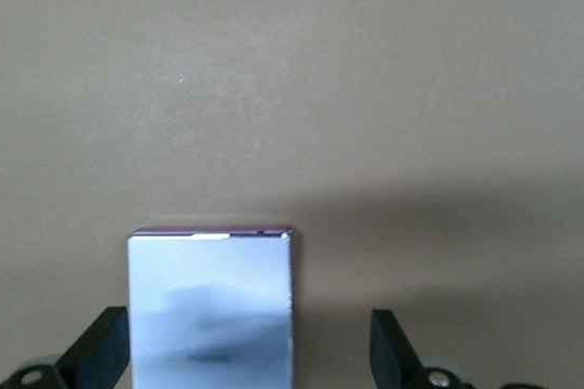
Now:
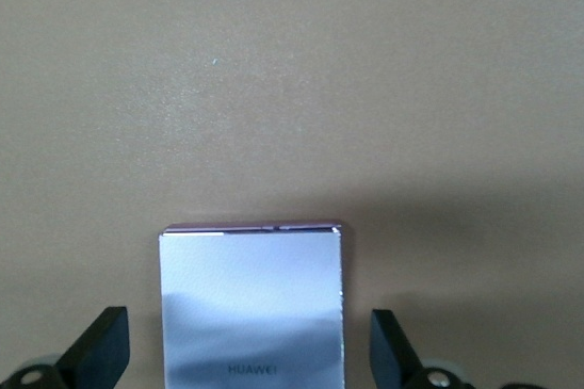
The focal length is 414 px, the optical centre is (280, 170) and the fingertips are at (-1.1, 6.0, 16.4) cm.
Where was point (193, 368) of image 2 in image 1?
[157, 357]
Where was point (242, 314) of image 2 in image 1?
[201, 309]
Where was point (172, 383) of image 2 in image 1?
[138, 370]
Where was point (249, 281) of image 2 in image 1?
[207, 280]
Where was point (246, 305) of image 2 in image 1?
[205, 301]
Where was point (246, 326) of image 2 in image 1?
[204, 320]
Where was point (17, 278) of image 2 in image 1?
[1, 274]
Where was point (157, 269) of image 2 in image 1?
[126, 267]
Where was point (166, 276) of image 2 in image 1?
[134, 274]
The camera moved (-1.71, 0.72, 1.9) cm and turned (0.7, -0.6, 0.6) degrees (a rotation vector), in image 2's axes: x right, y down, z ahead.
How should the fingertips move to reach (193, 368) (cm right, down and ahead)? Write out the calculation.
In image 1: (157, 357)
Lens distortion: small
Corrected for the turn = (157, 357) rotated by (-0.7, 0.6, -0.6) degrees = (163, 364)
Disparity in x = 163 − 193 = -30 px
Pixels from centre = 163 − 280 = -117 px
Depth = (focal length × move right − pixels from centre × move ahead) / disparity = (414 × (-1.71) − (-117) × 1.9) / (-30) = (-707.94 − (-222.3)) / (-30) = -485.64 / (-30) = 16.2 cm
Right of the camera = (x − centre x) × depth / focal length = (193 − 280) × 16.2 / 414 = -3.4 cm
Down from the camera = (y − centre y) × depth / focal length = (368 − 170) × 16.2 / 414 = 7.7 cm
Offset = (right, down, depth) − fingertips = (-3.4, 7.7, 16.2) − (-1.1, 6.0, 16.4) = (-2.3, 1.7, -0.2) cm
Is that point where the fingertips would close? maybe
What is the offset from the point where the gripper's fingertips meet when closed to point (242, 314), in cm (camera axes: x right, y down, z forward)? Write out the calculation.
In image 1: (201, 309)
Lens distortion: small
Corrected for the turn = (201, 309) rotated by (-0.7, 0.6, -0.6) degrees = (207, 315)
Disparity in x = 207 − 242 = -35 px
Pixels from centre = 207 − 280 = -73 px
Depth = (focal length × move right − pixels from centre × move ahead) / disparity = (414 × (-1.71) − (-73) × 1.9) / (-35) = (-707.94 − (-138.7)) / (-35) = -569.24 / (-35) = 16.3 cm
Right of the camera = (x − centre x) × depth / focal length = (242 − 280) × 16.3 / 414 = -1.5 cm
Down from the camera = (y − centre y) × depth / focal length = (314 − 170) × 16.3 / 414 = 5.7 cm
Offset = (right, down, depth) − fingertips = (-1.5, 5.7, 16.3) − (-1.1, 6.0, 16.4) = (-0.4, -0.3, -0.1) cm
Is that point where the fingertips would close? yes
